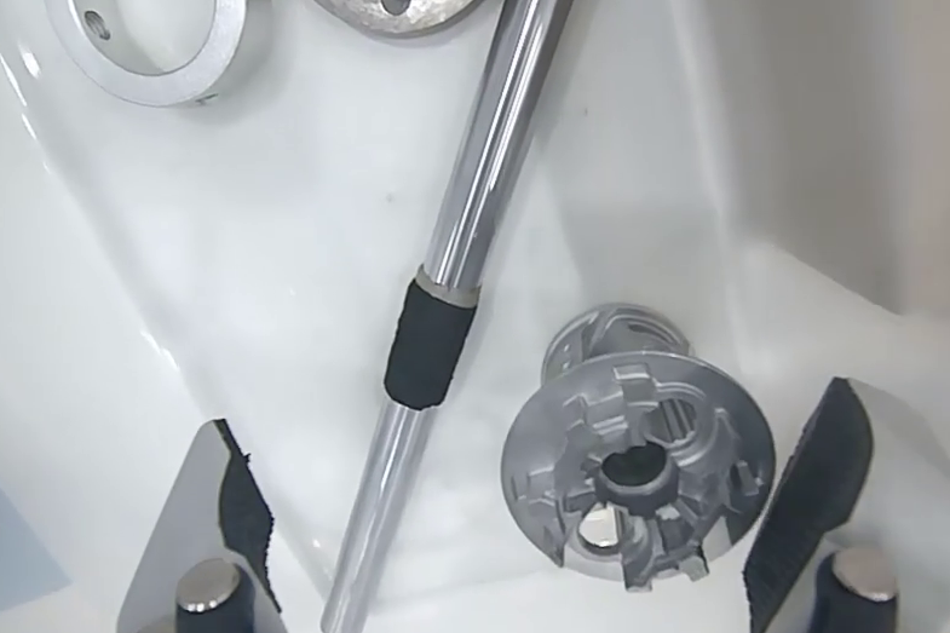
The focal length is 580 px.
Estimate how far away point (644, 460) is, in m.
0.111
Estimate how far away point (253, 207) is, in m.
0.167
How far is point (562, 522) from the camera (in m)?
0.115
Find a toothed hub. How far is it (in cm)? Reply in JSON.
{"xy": [638, 475], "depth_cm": 11.1}
